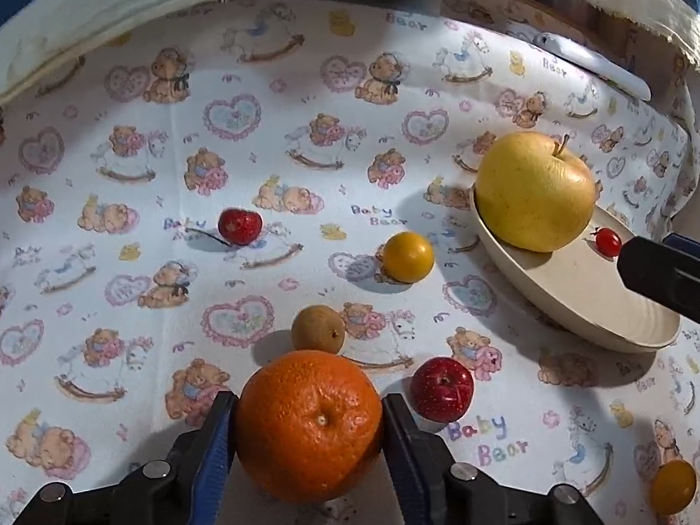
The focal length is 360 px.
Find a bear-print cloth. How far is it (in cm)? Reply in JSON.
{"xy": [82, 329], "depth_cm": 16.8}
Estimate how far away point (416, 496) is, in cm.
7.4
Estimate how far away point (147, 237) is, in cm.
22.4
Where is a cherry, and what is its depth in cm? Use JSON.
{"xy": [608, 241], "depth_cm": 22.5}
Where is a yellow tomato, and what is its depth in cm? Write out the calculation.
Pixel: (407, 252)
Edge pixels: (408, 231), (408, 283)
Size in the image = 283 - 231 = 52 px
Real size ≈ 2.9 cm
Distance from the camera = focal length × real size / size in the image = 360 × 2.9 / 52 = 20.1 cm
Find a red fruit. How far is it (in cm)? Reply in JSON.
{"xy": [441, 388], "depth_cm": 13.3}
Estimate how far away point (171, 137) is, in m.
0.205
